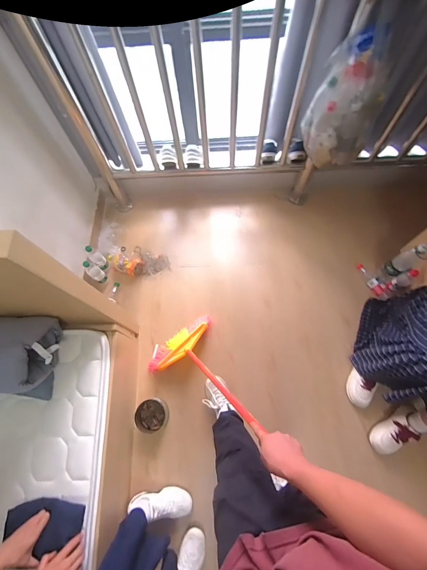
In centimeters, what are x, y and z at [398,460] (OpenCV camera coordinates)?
(87.3, 82.3, 121.3)

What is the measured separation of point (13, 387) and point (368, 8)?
1.769 metres

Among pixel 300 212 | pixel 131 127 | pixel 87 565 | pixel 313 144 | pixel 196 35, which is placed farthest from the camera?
pixel 300 212

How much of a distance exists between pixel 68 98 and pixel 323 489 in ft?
5.250

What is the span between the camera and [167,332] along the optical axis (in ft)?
4.966

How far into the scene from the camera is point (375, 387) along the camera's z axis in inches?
50.87

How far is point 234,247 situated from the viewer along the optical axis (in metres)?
1.733

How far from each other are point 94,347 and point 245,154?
4.273 feet

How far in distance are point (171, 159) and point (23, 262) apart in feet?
3.768

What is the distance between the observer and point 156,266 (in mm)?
1659

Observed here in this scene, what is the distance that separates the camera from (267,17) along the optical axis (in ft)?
3.040

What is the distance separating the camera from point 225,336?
4.845ft

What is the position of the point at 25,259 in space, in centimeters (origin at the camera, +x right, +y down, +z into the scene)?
(-44.6, -6.0, 61.2)

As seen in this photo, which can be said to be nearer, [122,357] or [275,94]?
[122,357]

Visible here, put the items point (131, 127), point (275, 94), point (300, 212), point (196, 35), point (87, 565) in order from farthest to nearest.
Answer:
point (300, 212) → point (131, 127) → point (275, 94) → point (196, 35) → point (87, 565)

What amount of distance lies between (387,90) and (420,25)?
0.288 metres

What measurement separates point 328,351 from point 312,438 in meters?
0.462

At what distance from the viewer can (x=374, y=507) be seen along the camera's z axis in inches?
12.63

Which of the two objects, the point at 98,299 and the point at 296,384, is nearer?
the point at 98,299

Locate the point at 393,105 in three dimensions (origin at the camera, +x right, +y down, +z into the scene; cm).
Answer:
(94.6, -94.3, 135.2)

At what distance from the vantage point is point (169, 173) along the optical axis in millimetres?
1609

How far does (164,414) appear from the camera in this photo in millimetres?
1292

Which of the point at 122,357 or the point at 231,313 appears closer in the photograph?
the point at 122,357
